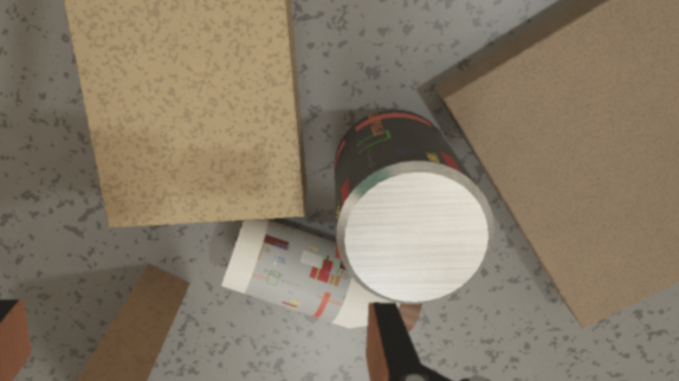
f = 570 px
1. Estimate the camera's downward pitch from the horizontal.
69°
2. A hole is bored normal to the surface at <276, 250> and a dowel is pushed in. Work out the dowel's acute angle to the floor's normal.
46°
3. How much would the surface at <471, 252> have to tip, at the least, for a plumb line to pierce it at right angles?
0°
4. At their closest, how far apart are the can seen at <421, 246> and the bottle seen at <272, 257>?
2.0 cm
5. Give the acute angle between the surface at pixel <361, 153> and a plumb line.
0°
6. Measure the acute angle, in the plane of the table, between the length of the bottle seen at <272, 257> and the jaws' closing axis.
19°
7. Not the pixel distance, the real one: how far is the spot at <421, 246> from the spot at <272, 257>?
10.9 cm
